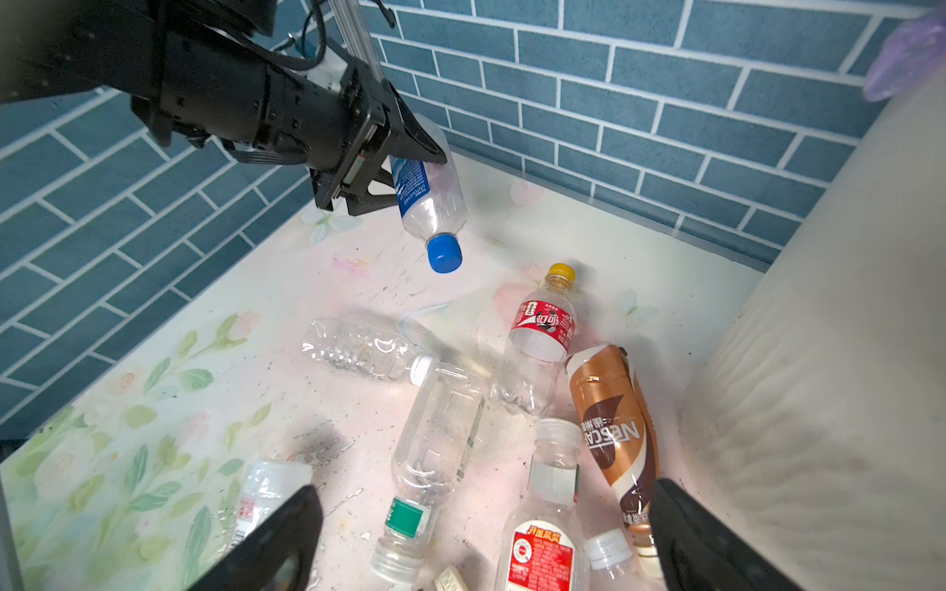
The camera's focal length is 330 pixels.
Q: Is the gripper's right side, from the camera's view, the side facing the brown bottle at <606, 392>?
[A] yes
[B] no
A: A
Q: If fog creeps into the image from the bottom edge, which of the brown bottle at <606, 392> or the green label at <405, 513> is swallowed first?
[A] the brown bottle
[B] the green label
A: B
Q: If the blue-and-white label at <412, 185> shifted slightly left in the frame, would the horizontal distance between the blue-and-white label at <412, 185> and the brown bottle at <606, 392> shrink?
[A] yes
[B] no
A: B
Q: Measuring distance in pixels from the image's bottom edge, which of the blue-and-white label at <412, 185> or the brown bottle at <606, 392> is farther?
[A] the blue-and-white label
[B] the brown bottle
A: A
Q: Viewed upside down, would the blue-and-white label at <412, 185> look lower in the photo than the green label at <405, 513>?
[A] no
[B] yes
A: B
